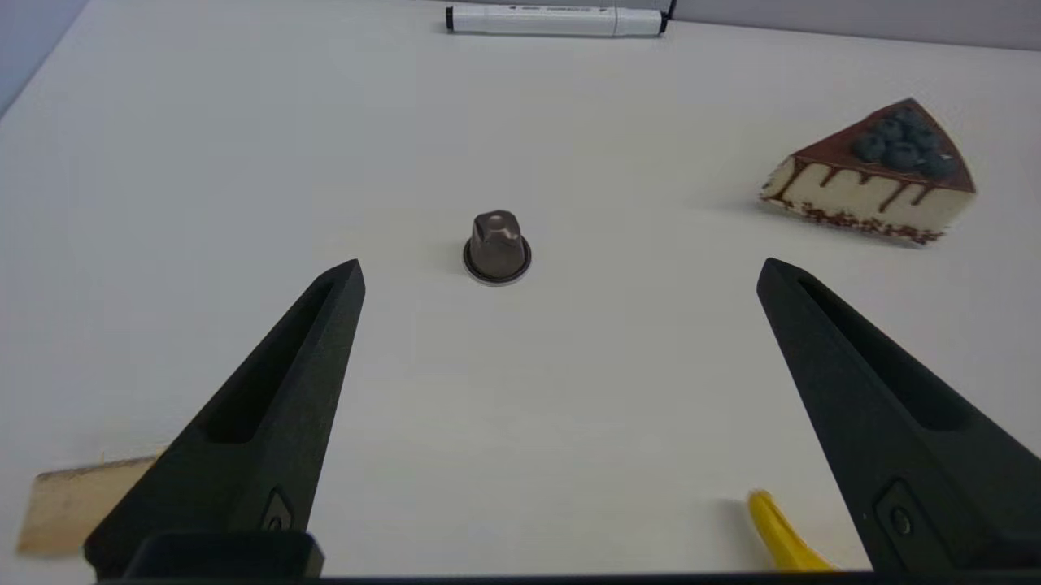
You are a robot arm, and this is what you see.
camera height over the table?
The camera is at 22.9 centimeters.
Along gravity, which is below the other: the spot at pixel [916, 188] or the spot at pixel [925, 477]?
The spot at pixel [916, 188] is lower.
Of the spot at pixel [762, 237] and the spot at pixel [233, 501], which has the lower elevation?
It's the spot at pixel [762, 237].
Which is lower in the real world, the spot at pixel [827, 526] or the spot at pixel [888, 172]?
It's the spot at pixel [827, 526].
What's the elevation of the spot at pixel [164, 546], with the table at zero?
Its height is 16.4 centimeters.
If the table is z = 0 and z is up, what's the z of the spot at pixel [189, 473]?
Its height is 15.6 centimeters.
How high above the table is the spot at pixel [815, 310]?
Its height is 14.5 centimeters.
